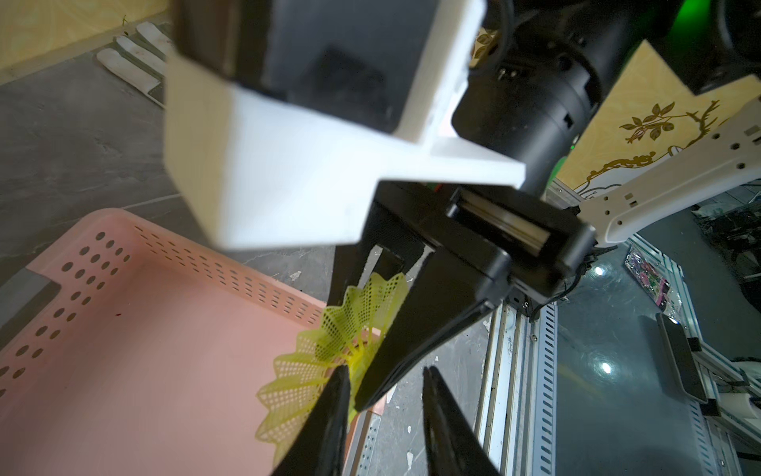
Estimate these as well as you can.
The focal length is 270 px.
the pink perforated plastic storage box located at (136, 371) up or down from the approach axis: down
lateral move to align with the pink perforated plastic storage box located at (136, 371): left: 23.4 cm
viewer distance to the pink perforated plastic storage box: 25.2 cm
